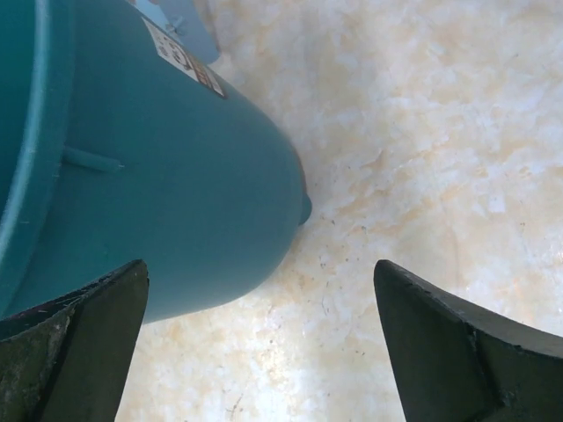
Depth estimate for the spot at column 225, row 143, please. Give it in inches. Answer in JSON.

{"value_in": 9.0}

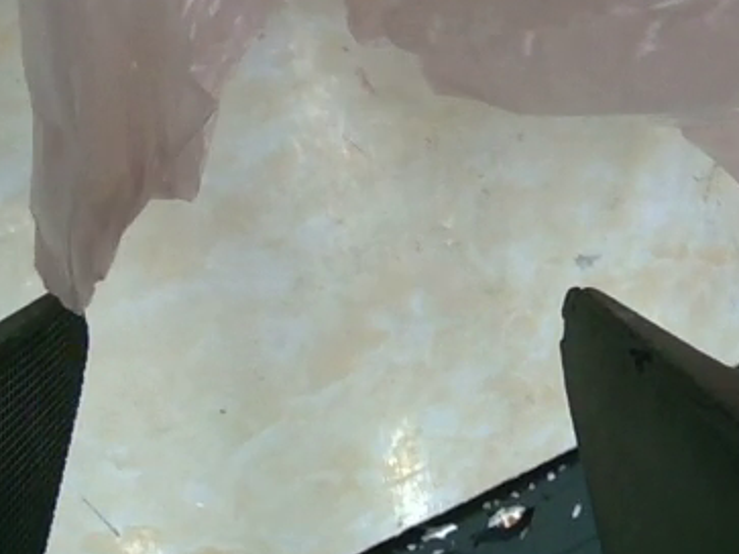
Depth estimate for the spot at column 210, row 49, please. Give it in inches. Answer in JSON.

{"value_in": 9.6}

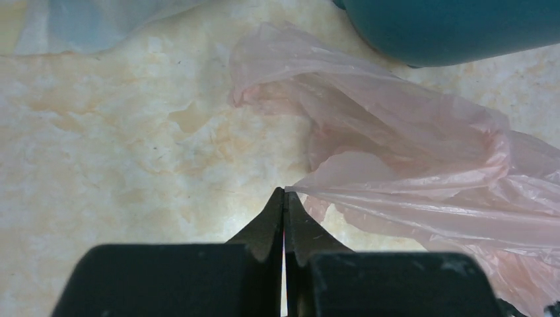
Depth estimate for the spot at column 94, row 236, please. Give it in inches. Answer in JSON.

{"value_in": 11.3}

